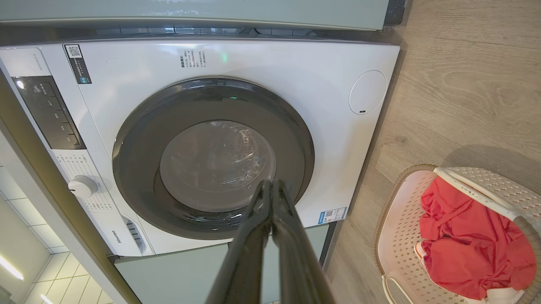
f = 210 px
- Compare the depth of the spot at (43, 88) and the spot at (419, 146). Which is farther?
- The spot at (419, 146), I'd say.
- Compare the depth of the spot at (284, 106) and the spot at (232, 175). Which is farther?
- The spot at (232, 175), I'd say.
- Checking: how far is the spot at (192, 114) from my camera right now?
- It's 44.8 cm away.
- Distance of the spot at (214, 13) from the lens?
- That's 39.4 cm.
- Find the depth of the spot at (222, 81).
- Around 41.2 cm.
